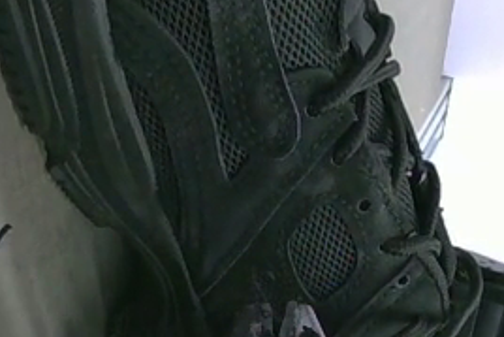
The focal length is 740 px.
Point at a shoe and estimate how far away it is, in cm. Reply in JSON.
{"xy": [194, 36], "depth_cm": 16.5}
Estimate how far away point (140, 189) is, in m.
0.198
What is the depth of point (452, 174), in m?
0.908
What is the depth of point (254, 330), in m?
0.125
